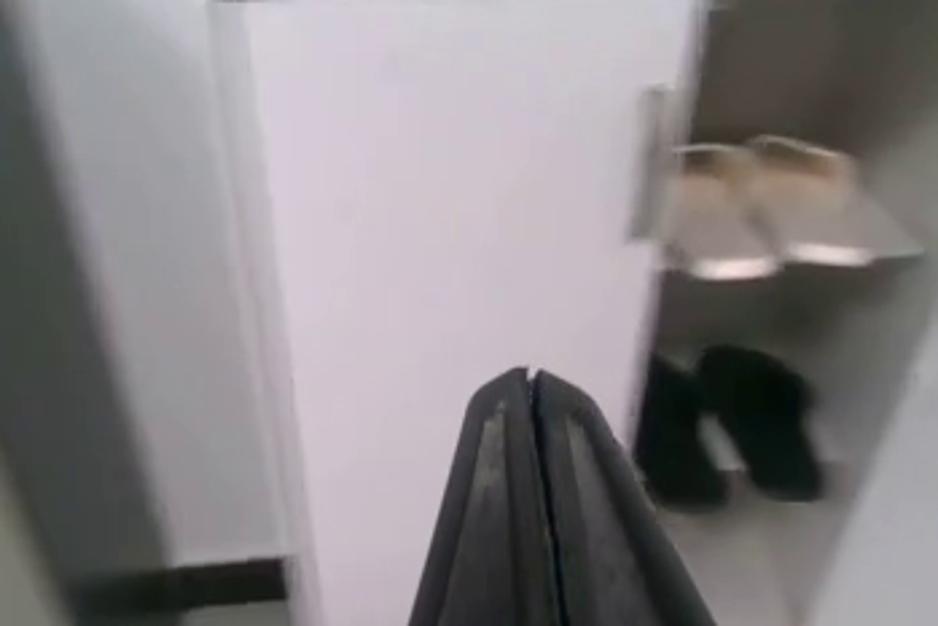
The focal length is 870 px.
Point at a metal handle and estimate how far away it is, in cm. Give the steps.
Location: (657, 95)
Opposite edges: (646, 241), (659, 86)
Size in pixels = sqrt((659 - 646)**2 + (241 - 86)**2) = 156 px
True size ~ 9.1 cm
Depth = focal length * true size / size in pixels = 870 * 9.1 / 156 = 50.8 cm
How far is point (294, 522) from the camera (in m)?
0.63
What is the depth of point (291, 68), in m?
0.45
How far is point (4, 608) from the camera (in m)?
0.66
